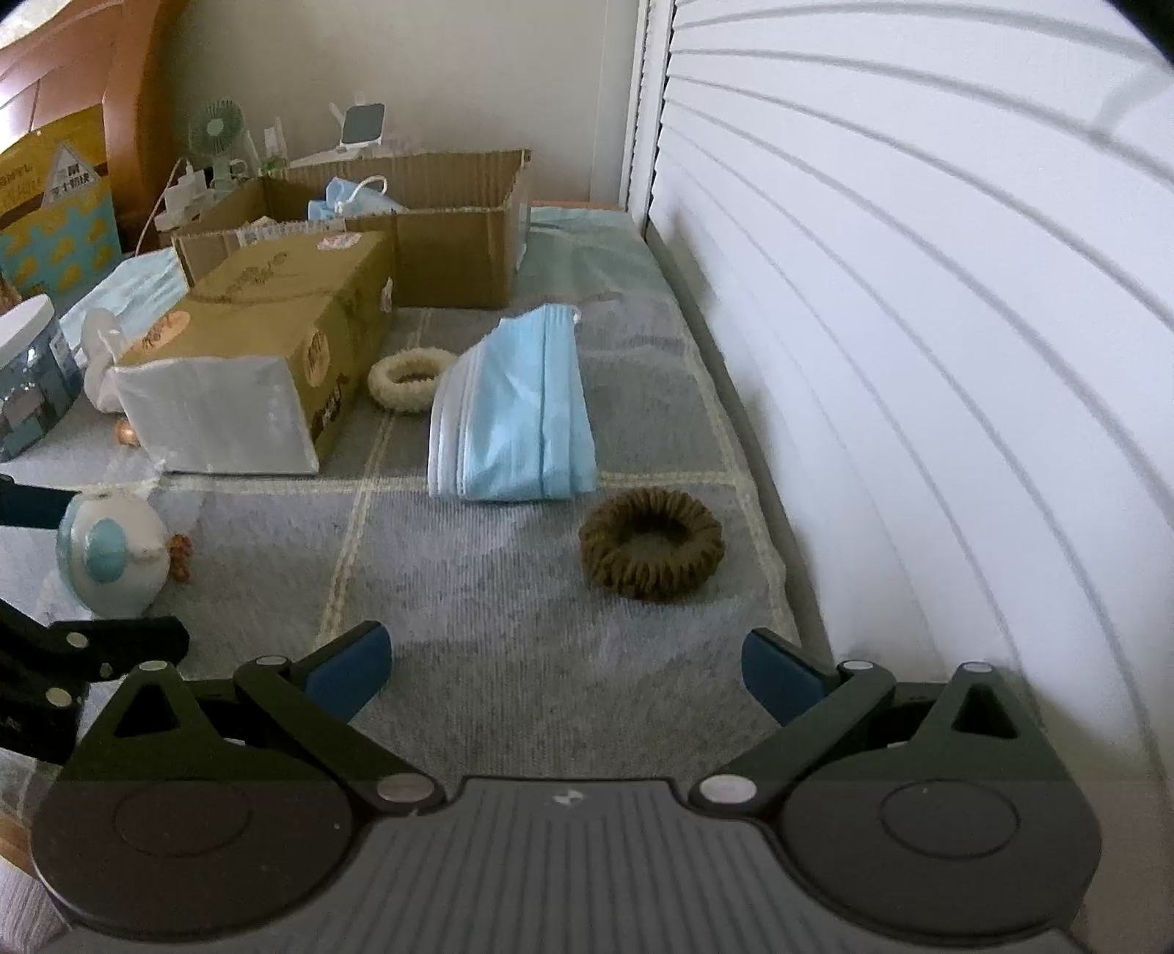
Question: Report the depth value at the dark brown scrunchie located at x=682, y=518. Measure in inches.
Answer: 7.2 inches.

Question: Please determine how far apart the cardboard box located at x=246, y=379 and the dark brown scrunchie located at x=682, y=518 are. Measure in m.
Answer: 0.165 meters.

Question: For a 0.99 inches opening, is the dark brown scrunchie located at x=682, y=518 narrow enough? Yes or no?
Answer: No.

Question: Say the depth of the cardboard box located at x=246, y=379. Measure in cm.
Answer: 17.3 centimeters.

